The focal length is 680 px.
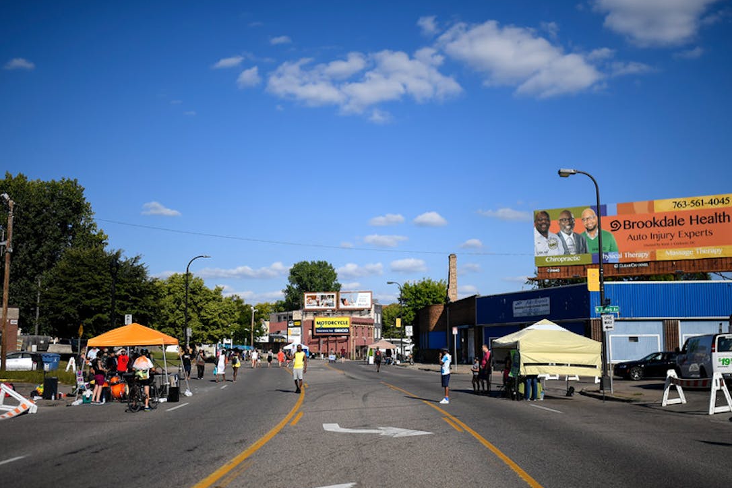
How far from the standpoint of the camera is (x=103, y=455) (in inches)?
429

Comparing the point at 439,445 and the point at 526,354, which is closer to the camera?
the point at 439,445

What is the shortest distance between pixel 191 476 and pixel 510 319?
2034 inches

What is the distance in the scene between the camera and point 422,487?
8.06 meters

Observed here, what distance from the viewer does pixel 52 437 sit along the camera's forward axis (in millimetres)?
13583

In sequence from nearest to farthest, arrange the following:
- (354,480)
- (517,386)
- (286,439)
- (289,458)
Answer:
(354,480), (289,458), (286,439), (517,386)

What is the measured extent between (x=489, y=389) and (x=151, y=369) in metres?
13.1

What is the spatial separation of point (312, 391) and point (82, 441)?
16515mm

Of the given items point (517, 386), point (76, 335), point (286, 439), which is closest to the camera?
point (286, 439)

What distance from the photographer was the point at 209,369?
62.4 m

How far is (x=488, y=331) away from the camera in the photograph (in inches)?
2448

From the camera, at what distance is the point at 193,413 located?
19029 millimetres

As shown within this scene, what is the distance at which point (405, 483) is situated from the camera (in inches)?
328

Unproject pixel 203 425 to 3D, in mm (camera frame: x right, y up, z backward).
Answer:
(-3682, -4123, -15448)

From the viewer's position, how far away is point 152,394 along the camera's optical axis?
78.5 ft

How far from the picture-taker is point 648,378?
125 feet

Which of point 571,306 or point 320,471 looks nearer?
point 320,471

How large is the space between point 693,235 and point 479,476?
5333cm

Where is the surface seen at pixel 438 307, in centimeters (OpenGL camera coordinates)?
(833, -725, -7770)

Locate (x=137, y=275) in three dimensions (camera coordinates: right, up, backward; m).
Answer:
(-21.58, -3.00, -65.10)

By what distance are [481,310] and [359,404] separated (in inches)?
1726

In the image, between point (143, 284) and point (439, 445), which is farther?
point (143, 284)

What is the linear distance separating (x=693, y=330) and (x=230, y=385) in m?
32.6
